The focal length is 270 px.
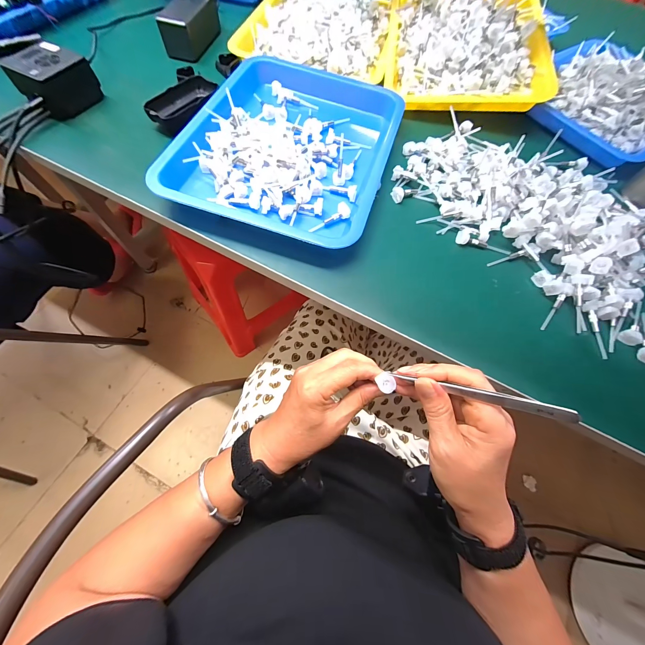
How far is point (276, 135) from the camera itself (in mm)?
376

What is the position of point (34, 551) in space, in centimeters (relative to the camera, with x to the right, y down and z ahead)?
(-28.1, 22.4, 26.6)

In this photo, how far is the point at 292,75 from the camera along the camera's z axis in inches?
17.19

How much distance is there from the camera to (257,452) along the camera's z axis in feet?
0.825

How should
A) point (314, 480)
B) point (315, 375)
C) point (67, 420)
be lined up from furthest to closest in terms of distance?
point (67, 420)
point (314, 480)
point (315, 375)

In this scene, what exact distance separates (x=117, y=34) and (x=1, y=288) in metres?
0.571

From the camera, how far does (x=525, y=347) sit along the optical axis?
0.309m

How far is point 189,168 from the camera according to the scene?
0.351 metres

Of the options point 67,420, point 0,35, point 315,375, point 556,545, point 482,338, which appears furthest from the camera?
point 67,420

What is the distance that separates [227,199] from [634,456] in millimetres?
518

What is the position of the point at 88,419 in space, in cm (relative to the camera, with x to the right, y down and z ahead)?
(-80.0, 33.1, 93.2)

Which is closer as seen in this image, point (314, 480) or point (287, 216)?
point (314, 480)

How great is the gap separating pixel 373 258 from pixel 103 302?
1.216 m

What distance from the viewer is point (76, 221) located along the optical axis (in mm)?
750

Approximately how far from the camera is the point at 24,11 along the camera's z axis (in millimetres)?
453

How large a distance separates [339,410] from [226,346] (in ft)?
2.930

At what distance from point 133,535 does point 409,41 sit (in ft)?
2.527

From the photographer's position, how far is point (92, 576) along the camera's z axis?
0.227 metres

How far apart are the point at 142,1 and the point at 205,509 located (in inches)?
37.83

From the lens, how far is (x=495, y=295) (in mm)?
327

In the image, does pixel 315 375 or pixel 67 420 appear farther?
pixel 67 420

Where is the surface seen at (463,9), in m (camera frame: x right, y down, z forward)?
(0.215, -0.477, 0.415)
